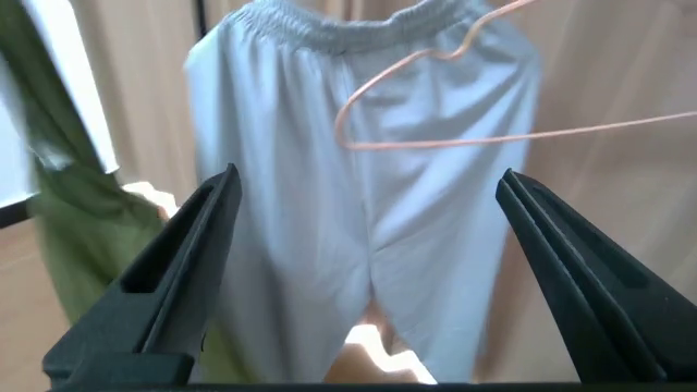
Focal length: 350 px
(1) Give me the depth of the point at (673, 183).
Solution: Roughly 19.6 inches from the viewpoint.
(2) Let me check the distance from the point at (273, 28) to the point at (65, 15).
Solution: The distance is about 43.4 inches.
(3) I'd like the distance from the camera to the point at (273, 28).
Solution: It's about 13.8 inches away.
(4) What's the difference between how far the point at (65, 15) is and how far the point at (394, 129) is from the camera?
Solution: by 24.0 inches
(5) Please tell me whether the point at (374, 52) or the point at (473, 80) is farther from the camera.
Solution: The point at (473, 80) is further away.
